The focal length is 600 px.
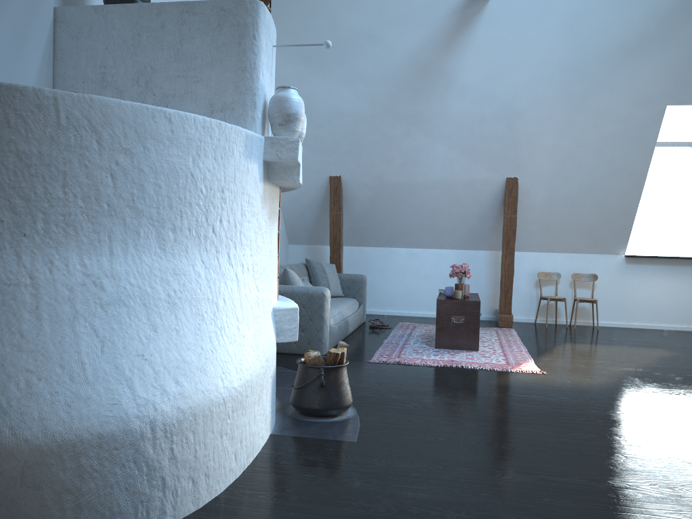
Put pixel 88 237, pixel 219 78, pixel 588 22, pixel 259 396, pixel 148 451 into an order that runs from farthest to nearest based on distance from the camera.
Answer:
pixel 588 22
pixel 219 78
pixel 259 396
pixel 88 237
pixel 148 451

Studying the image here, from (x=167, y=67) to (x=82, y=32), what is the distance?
0.56m

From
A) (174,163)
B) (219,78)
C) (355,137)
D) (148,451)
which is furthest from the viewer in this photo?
(355,137)

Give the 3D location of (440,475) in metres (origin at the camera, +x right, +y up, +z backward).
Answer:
(0.43, -0.98, -2.72)

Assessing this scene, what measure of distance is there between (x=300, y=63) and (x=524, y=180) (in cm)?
302

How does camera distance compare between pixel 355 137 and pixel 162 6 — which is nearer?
pixel 162 6

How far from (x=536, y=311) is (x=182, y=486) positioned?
6.66m

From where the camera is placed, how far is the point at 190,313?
251 cm

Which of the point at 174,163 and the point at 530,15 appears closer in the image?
the point at 174,163

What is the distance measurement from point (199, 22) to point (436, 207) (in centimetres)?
506

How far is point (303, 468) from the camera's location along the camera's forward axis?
108 inches

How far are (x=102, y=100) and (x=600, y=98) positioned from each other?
5.67 meters

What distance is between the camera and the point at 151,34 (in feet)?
10.6

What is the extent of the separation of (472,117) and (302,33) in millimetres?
2133

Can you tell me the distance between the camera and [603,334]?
23.7 feet

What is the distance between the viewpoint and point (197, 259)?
2.66 m

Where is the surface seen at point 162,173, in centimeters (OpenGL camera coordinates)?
(-77, 36, -253)

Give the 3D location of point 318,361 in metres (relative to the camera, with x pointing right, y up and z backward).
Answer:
(-0.16, -0.61, -3.57)

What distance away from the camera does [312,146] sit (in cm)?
750

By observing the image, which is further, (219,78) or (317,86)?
(317,86)

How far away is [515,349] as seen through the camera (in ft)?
19.7

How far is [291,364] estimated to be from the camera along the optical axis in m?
4.99

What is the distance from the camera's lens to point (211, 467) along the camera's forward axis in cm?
240
